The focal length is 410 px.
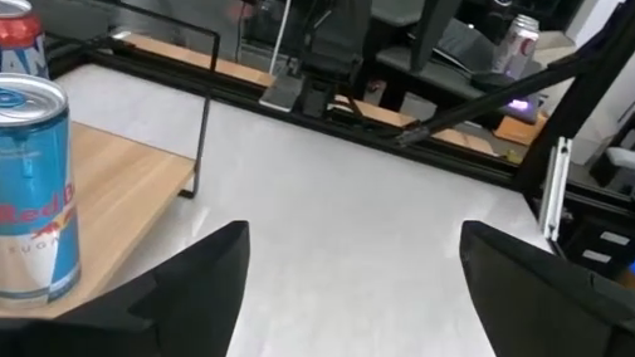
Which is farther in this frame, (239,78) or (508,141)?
(508,141)

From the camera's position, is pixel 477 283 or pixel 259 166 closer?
pixel 477 283

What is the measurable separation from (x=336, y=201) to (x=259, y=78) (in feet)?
1.143

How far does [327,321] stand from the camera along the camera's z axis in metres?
0.359

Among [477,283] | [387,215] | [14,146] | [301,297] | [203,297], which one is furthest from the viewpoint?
[387,215]

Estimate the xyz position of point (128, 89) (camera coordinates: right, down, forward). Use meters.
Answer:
(-0.274, -0.129, 0.584)

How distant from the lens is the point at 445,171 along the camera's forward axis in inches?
25.35

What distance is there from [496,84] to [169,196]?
706 millimetres

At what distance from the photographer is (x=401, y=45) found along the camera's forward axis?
939 mm

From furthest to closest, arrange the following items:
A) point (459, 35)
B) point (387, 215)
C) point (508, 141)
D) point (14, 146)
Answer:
point (459, 35) → point (508, 141) → point (387, 215) → point (14, 146)

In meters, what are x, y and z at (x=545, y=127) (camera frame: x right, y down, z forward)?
(0.349, -0.078, 0.620)

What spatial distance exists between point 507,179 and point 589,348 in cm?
64.6

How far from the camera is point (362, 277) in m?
0.414

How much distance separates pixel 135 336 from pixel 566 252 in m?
0.789

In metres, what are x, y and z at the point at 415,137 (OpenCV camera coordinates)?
(0.152, -0.064, 0.634)

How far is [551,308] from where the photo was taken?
0.236 ft

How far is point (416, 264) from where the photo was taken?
1.477ft

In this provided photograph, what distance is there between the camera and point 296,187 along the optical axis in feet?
1.656

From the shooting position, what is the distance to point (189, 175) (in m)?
0.403

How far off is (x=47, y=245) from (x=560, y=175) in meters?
0.623

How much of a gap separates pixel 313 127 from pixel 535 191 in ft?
1.193

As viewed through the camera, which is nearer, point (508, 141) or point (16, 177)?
point (16, 177)

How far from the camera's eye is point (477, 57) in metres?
1.020
